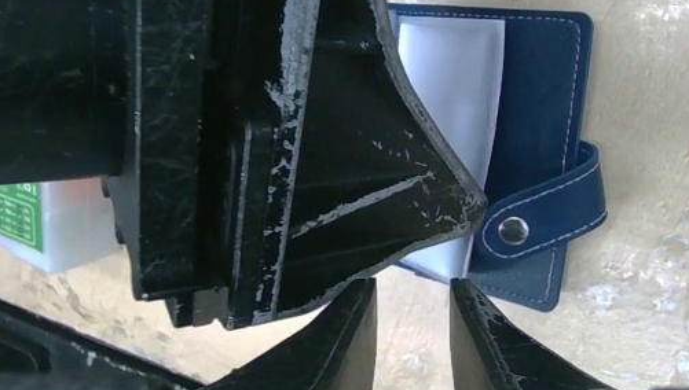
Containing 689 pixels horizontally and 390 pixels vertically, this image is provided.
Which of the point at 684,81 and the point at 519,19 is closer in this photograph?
the point at 684,81

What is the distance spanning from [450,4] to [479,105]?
0.042m

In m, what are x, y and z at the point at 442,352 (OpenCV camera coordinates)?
(0.042, 0.067, 0.250)

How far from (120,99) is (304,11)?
0.118 feet

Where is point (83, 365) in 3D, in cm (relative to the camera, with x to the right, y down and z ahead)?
(-15.8, 10.4, 38.4)

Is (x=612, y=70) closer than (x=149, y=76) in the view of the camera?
No

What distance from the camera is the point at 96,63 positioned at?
0.104 meters

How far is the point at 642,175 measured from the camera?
191mm

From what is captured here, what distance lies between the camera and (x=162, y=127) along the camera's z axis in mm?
104

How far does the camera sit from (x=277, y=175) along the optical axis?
114 mm

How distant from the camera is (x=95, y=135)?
0.364ft

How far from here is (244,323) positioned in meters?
0.130

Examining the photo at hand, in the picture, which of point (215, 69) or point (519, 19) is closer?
point (215, 69)

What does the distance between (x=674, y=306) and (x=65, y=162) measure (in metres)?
0.188

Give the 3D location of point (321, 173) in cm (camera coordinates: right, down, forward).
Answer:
(-0.5, -0.5, 13.5)

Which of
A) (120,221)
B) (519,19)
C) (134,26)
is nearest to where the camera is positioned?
(134,26)

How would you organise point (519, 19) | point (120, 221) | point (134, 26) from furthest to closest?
point (519, 19), point (120, 221), point (134, 26)

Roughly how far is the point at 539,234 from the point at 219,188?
113 millimetres

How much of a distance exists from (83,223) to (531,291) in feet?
0.752

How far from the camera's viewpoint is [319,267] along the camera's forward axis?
145 millimetres

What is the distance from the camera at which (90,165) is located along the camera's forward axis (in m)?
0.117

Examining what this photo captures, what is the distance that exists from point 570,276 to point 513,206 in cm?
4.5

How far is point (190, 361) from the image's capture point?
0.337 m
